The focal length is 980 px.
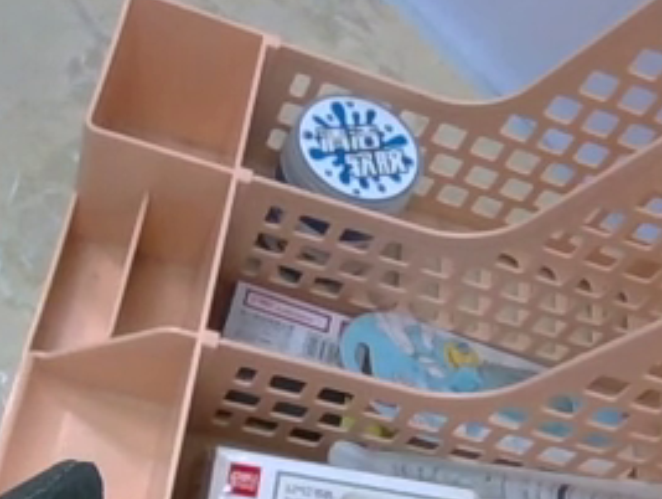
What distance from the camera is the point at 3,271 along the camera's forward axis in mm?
454

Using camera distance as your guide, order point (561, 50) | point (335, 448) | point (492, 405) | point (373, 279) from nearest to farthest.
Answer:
1. point (492, 405)
2. point (335, 448)
3. point (373, 279)
4. point (561, 50)

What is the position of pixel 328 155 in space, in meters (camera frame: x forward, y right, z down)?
(0.453, -0.001, -0.042)

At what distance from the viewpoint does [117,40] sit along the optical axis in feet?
1.419

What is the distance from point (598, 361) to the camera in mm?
348

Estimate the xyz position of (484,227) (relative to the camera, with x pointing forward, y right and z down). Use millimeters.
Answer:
(549, 87, -12)

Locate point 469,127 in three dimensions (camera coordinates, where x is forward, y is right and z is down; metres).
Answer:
(0.489, 0.069, -0.059)

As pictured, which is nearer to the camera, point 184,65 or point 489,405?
point 489,405

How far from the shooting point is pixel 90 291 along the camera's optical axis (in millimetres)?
446

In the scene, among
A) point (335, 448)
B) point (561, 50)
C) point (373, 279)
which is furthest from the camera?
point (561, 50)

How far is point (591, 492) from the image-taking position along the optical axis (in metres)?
0.440

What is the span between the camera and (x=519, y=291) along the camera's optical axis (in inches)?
18.32

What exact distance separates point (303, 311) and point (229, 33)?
131 mm

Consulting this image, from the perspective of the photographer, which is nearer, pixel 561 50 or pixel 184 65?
pixel 184 65

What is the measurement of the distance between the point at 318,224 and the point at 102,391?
0.121 meters

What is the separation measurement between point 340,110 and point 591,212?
0.433 ft

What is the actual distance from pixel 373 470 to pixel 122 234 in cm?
15.3

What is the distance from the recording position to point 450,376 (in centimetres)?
46.4

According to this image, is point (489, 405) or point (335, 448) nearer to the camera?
point (489, 405)

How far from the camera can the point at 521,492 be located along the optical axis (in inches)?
17.15

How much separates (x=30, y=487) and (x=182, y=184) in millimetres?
297

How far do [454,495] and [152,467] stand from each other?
12.5 cm

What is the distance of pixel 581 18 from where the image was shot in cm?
58.8
